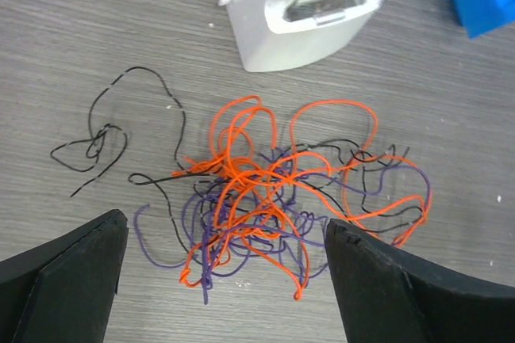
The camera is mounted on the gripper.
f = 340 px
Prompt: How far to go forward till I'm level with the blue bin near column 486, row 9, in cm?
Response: ~18.3 cm

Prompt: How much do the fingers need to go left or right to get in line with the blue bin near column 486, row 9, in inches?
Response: right: 7.7 in

